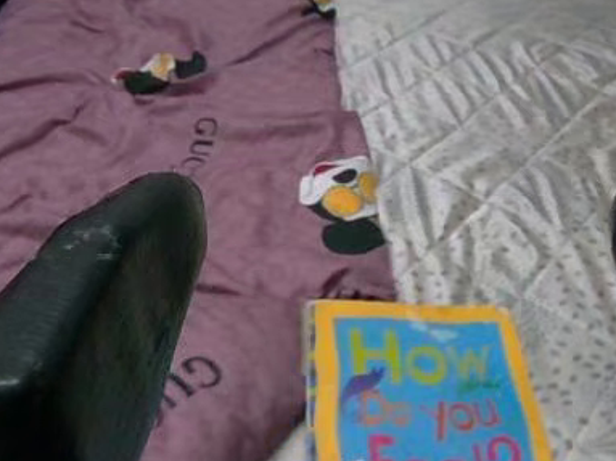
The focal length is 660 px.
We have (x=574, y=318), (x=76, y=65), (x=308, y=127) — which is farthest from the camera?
(x=76, y=65)

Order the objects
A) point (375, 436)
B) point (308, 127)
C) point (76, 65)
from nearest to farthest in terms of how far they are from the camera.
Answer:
1. point (375, 436)
2. point (308, 127)
3. point (76, 65)

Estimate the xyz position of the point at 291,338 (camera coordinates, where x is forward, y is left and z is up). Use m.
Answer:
(0.473, 0.010, -0.075)

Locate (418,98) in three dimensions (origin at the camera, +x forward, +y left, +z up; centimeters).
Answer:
(75.6, -13.1, 15.5)

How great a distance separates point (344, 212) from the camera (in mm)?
585

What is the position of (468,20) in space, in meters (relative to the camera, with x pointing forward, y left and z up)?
(0.912, -0.233, 0.305)

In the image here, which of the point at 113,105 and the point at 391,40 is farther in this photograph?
the point at 391,40

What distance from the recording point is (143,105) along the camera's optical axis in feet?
2.300

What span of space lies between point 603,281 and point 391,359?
0.205 m

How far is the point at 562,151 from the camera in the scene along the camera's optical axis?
675mm

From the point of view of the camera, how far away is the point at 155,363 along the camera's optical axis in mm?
89

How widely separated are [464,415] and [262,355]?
14.0 centimetres

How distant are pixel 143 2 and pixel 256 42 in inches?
7.75

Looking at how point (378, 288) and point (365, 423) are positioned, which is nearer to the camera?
point (365, 423)

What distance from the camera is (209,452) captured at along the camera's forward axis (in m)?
0.386

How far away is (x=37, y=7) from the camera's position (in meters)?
0.888

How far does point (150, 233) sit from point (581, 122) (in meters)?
0.726

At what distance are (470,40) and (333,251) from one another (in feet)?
1.525

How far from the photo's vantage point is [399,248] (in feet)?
1.900

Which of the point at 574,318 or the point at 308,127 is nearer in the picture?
the point at 574,318

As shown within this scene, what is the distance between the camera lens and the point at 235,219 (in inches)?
22.91

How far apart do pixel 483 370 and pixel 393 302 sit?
0.090m

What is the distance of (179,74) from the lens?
73.7 cm
